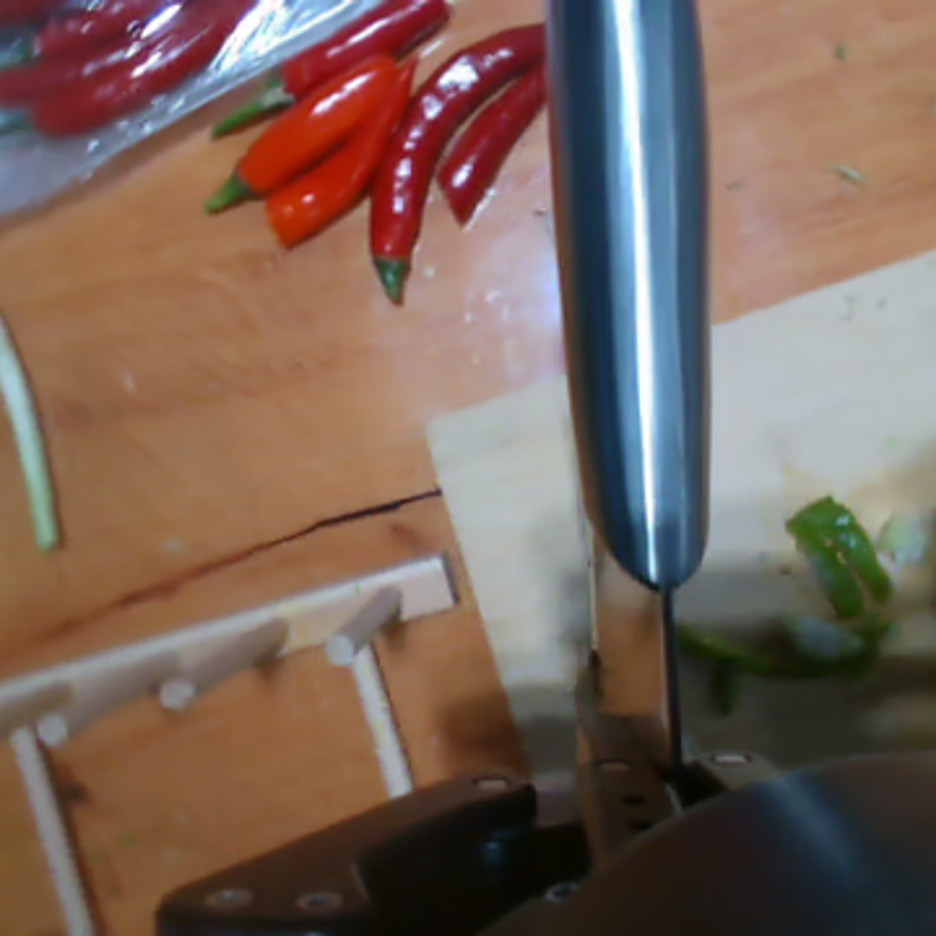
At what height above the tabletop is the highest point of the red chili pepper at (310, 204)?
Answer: 1.6 centimetres.
